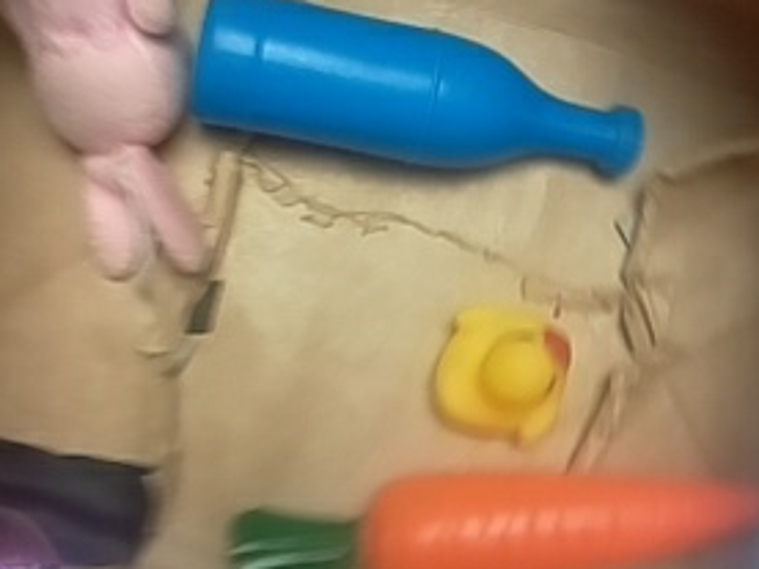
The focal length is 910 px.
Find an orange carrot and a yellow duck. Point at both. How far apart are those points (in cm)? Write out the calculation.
Orange carrot: pixel (504, 537), depth ≈ 20.9 cm
Yellow duck: pixel (504, 375), depth ≈ 21.2 cm
Gap in the image plane ≈ 3.7 cm
Depth gap = 21.2 - 20.9 = 0.3 cm
Straight-line distance = √(gap in the image plane² + depth gap²) = √(3.7² + 0.3²) = 3.7 cm
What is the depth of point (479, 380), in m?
0.216
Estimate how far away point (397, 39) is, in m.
0.211
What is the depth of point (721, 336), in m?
0.234
